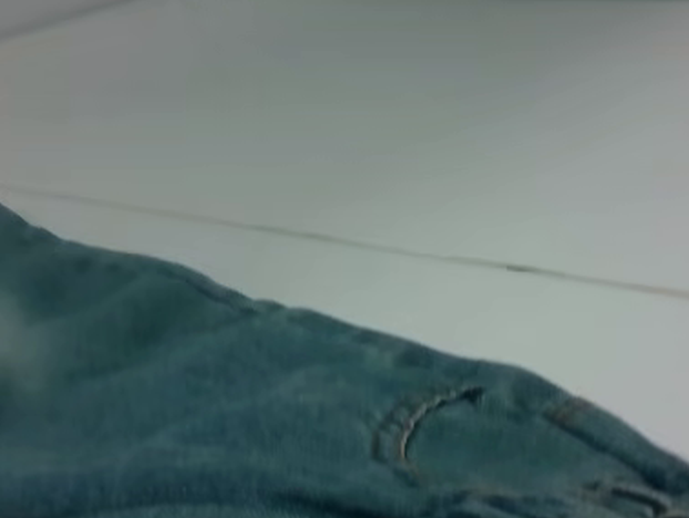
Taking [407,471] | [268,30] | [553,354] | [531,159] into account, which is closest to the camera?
[407,471]

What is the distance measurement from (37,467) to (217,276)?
0.198 m

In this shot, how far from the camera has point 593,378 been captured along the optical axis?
1.329 ft

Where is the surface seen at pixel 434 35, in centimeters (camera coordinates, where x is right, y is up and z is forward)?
(8.0, 19.8, 99.0)

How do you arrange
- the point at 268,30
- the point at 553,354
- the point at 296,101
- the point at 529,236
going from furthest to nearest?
the point at 268,30
the point at 296,101
the point at 529,236
the point at 553,354

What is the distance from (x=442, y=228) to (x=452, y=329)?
0.373 ft

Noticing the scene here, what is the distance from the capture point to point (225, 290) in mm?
479

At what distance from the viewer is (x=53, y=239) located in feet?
1.827

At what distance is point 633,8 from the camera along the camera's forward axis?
3.338 ft

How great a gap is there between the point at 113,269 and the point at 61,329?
0.057 meters

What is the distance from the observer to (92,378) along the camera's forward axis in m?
0.413

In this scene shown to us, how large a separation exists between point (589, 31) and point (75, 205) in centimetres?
49.9

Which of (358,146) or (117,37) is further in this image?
(117,37)

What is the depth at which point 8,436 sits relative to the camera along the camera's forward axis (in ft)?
1.228

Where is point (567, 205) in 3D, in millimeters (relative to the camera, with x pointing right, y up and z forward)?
(114, 27, 571)

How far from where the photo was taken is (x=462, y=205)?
1.926 ft

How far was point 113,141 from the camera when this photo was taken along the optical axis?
767mm

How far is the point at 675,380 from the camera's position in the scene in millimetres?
399

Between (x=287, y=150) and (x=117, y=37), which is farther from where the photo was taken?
(x=117, y=37)

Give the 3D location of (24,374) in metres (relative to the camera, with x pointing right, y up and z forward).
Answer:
(-0.123, -0.045, 0.422)

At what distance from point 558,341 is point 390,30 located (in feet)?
2.126

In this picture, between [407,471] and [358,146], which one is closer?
[407,471]

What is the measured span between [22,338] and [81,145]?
33.2 cm
